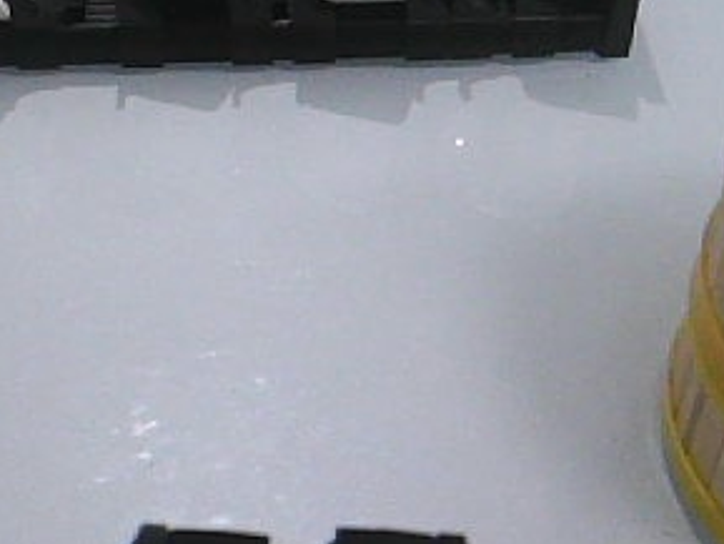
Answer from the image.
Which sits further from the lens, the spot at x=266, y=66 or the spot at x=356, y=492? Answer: spot at x=266, y=66
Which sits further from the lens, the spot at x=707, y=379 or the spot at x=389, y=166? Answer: spot at x=389, y=166
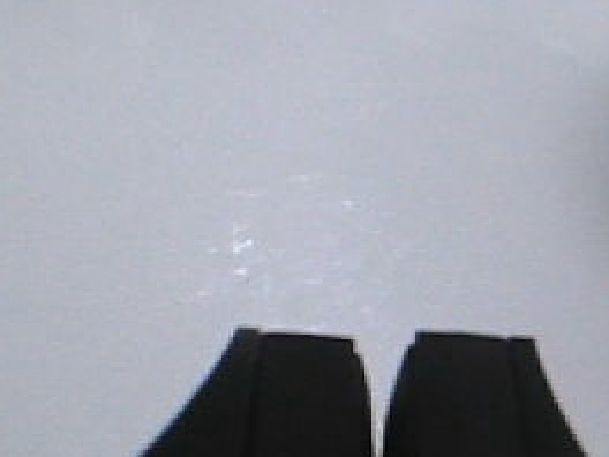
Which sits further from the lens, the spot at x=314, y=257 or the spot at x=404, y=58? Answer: spot at x=404, y=58
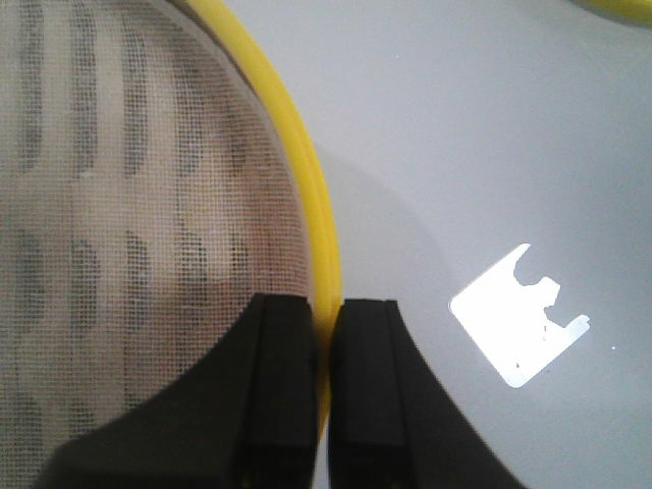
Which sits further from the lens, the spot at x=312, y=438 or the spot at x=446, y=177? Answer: spot at x=446, y=177
